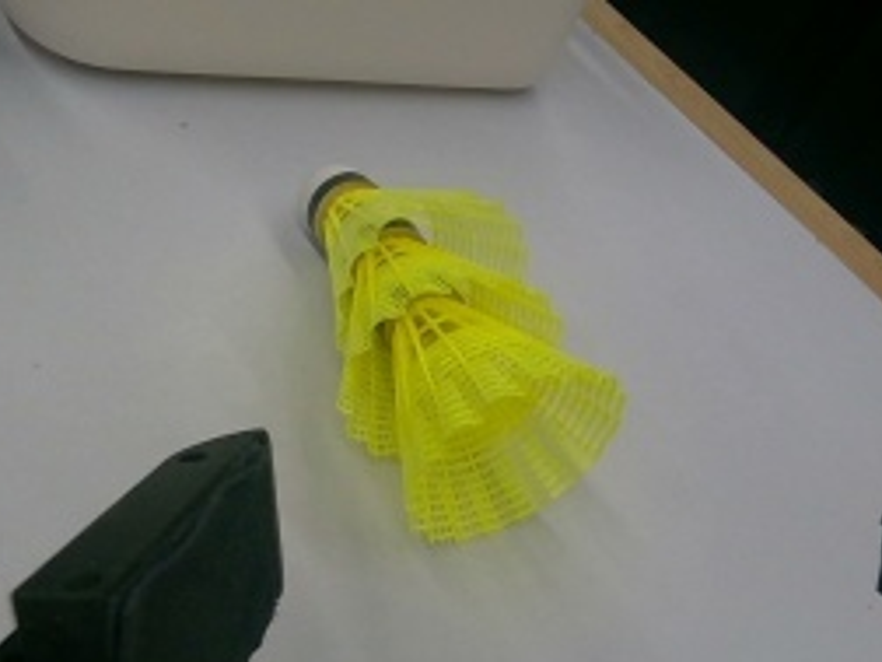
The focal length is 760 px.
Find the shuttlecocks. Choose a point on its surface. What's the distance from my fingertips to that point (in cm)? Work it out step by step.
Where the fingertips would meet: pixel (576, 478), depth ≈ 11.2 cm
Shuttlecocks: pixel (453, 376), depth ≈ 18.5 cm
Forward = object depth - fingertip depth = 18.5 - 11.2 = 7.3 cm
Right of the fingertips ≈ -2.4 cm
Down from the fingertips ≈ -1.9 cm
Total distance = √(forward² + right² + down²) = √(7.3² + (-2.4)² + (-1.9)²) = 7.9 cm
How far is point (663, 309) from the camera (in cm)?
31.7
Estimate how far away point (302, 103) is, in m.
0.31
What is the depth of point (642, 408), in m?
0.27
